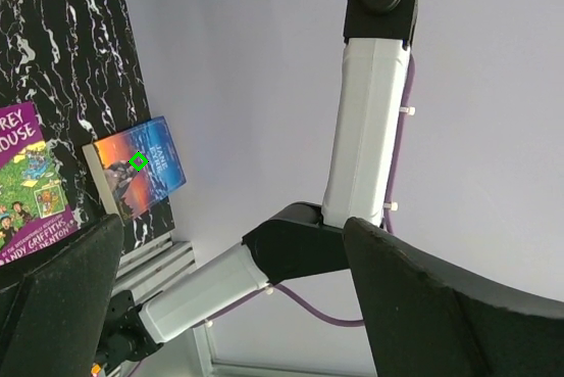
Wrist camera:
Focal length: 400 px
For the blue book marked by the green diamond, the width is 5.6in.
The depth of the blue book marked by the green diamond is 28.2in.
